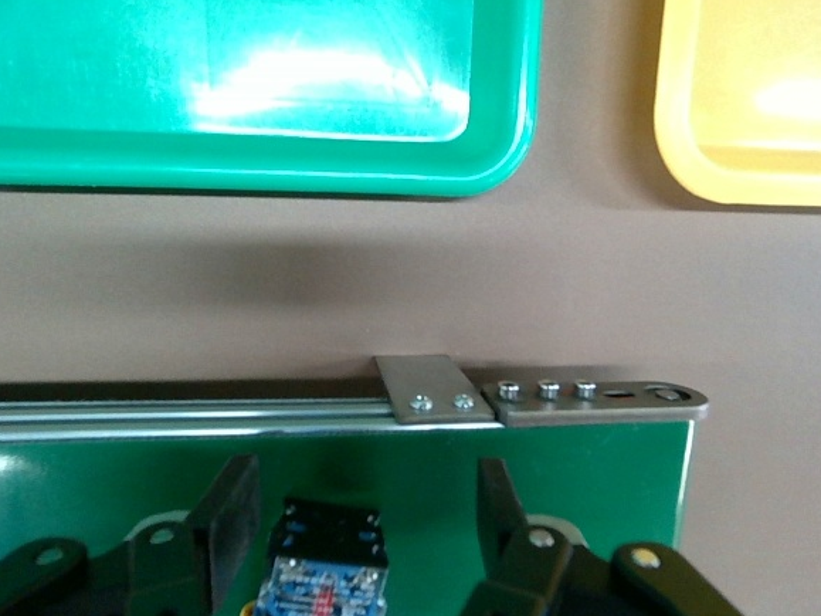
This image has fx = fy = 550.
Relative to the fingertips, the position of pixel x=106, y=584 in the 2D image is lower.
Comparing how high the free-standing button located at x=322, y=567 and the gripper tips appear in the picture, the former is lower.
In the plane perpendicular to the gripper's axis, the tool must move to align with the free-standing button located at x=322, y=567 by 14 millimetres to the left and 19 millimetres down.
